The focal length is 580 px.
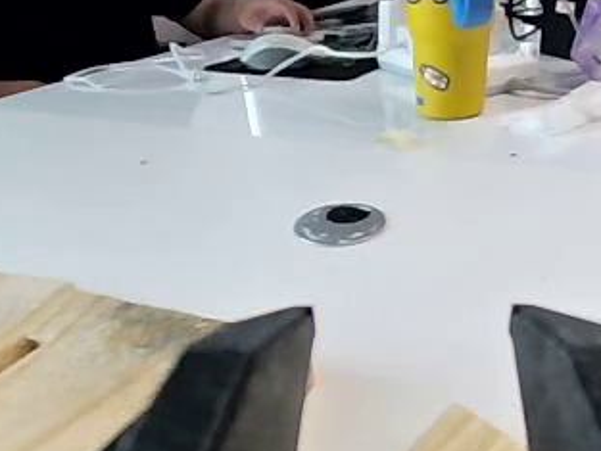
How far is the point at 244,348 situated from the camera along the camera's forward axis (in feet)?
0.249

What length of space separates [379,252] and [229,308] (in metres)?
0.092

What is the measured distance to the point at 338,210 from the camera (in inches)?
15.42

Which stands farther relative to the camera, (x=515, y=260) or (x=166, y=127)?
(x=166, y=127)

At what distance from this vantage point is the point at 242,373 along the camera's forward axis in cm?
7.1

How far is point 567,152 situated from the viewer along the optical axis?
447 millimetres

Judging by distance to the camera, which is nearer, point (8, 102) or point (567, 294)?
point (567, 294)

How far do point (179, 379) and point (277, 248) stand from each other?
0.286 meters

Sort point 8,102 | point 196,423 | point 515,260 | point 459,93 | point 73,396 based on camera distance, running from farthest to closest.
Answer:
1. point 8,102
2. point 459,93
3. point 515,260
4. point 73,396
5. point 196,423

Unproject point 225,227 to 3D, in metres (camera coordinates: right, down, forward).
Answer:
(-0.048, 0.002, 0.395)

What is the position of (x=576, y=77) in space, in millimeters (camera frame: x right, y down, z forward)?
(309, -166, 642)

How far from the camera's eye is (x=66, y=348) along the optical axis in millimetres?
247

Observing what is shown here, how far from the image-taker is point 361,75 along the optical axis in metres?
0.770

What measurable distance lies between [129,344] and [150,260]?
123 millimetres

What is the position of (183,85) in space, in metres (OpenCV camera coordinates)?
(-0.146, -0.176, 0.816)

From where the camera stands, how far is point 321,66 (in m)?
0.823

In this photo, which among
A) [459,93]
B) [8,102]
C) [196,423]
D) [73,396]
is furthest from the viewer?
[8,102]

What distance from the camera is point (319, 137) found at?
548mm

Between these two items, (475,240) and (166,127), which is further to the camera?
(166,127)

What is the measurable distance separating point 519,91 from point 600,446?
2.073 feet

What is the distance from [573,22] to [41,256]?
2.107ft

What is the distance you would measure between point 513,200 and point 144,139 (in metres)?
0.359

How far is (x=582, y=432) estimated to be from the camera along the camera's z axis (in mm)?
60
